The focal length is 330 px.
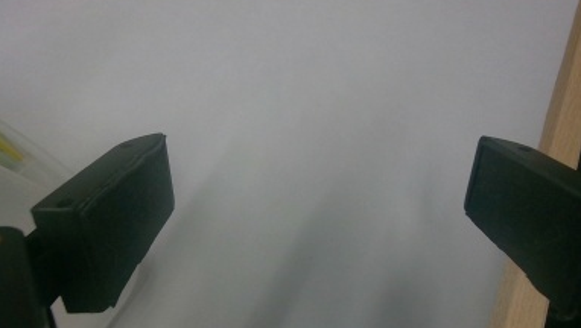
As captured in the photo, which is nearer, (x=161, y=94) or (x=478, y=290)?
(x=478, y=290)

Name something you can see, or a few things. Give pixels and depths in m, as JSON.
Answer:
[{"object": "wooden strip", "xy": [575, 91], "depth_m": 0.155}]

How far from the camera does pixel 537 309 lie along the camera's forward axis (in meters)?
0.11

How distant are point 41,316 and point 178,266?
95mm

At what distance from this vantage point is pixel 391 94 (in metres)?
0.17

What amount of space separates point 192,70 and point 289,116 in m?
0.07

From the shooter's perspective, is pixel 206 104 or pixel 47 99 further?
pixel 47 99

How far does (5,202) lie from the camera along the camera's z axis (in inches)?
6.33

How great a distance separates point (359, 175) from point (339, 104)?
4.4cm

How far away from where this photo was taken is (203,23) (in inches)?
9.00

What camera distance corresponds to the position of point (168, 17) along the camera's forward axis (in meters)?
0.24

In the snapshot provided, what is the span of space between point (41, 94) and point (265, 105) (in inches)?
5.89

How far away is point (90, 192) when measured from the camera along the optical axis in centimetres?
6.6

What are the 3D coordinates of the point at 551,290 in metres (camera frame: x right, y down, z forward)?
(0.056, 0.027, 0.069)

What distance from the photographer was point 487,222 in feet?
0.29

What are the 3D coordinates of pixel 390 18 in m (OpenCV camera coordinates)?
(0.063, -0.091, 0.204)

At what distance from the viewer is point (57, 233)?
2.44 inches

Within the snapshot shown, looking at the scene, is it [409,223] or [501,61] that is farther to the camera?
[501,61]
